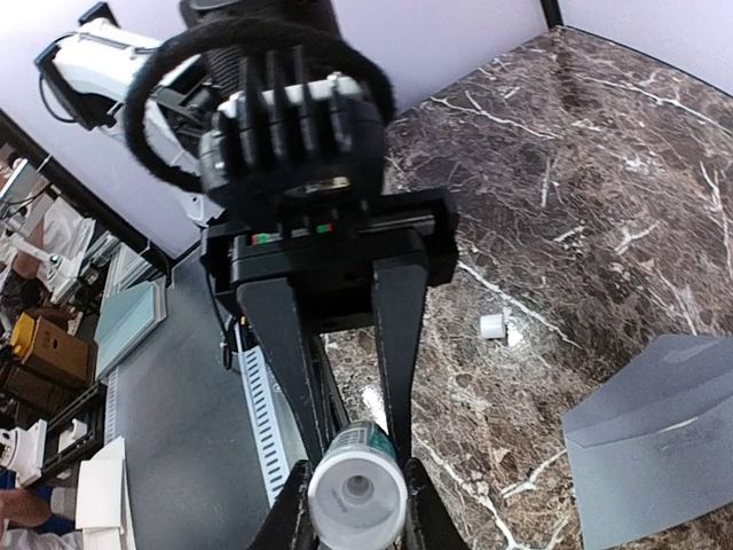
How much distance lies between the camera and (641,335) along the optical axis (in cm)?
30.1

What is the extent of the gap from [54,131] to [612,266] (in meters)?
0.87

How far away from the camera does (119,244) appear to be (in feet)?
3.46

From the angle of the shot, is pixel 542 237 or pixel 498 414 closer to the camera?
pixel 498 414

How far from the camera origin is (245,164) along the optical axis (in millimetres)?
64

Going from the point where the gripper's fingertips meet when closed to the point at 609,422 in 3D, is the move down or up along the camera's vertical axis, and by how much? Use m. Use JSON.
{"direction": "down", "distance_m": 0.075}

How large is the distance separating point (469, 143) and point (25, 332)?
9.877 feet

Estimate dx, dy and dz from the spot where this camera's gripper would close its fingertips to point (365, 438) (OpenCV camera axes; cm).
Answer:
(0.2, -1.1, 0.1)

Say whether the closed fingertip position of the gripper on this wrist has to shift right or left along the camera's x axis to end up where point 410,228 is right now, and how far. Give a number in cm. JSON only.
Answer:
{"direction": "right", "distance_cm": 1.9}

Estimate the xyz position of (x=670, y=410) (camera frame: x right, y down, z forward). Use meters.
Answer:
(0.272, 0.116, 0.251)

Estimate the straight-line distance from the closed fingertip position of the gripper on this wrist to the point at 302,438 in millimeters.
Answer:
38

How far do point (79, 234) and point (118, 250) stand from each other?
1.772ft

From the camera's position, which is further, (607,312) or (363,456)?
(607,312)

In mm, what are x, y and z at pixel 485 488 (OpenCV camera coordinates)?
(115, 189, 303)

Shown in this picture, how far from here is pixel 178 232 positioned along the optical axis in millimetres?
763

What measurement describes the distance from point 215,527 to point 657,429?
1.610ft

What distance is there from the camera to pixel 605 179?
40.9 centimetres

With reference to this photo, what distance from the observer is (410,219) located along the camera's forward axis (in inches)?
5.74

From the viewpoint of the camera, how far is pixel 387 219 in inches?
5.67

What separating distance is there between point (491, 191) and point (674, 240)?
0.792 feet

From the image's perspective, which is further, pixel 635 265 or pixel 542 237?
pixel 542 237

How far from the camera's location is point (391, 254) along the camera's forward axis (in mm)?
135

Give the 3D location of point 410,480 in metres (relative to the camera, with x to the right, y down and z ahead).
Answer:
(0.012, 0.045, 0.079)

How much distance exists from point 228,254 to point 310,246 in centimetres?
3.4

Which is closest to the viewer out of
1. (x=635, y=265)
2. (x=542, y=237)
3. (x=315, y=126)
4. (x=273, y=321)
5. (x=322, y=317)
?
(x=315, y=126)

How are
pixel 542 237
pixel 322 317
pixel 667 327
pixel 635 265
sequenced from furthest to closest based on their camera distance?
pixel 542 237 > pixel 635 265 > pixel 667 327 > pixel 322 317

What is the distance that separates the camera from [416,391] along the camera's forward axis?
391 millimetres
